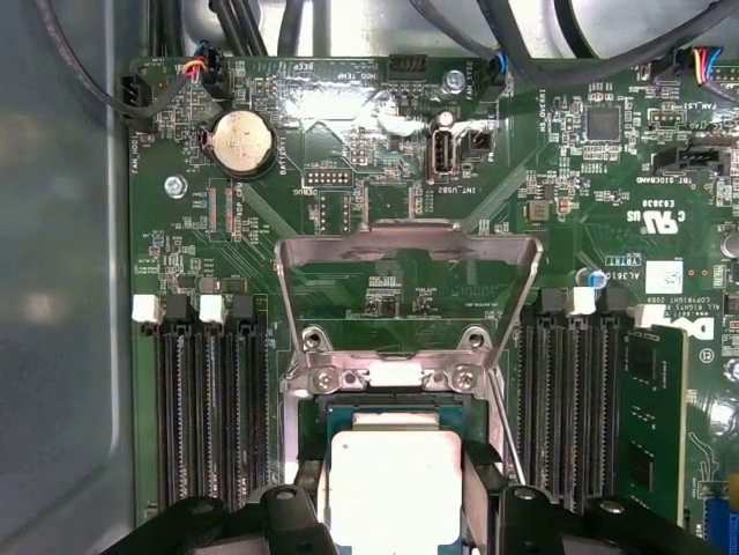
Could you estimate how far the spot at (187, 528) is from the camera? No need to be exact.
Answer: approx. 0.09 meters
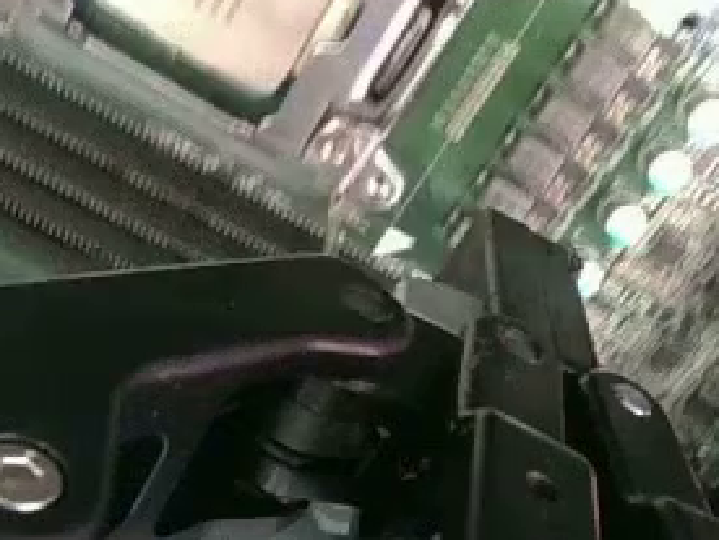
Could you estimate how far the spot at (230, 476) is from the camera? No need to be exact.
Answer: approx. 0.11 meters
